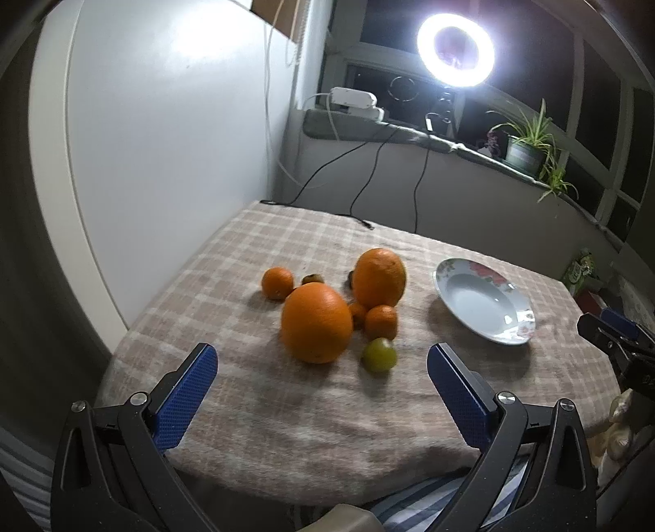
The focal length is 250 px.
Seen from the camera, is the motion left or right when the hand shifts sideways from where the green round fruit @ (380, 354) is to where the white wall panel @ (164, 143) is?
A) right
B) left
B
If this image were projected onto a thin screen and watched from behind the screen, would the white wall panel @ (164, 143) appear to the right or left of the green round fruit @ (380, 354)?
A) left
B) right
B
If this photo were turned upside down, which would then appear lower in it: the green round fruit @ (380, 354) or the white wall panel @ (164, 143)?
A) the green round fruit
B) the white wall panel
B
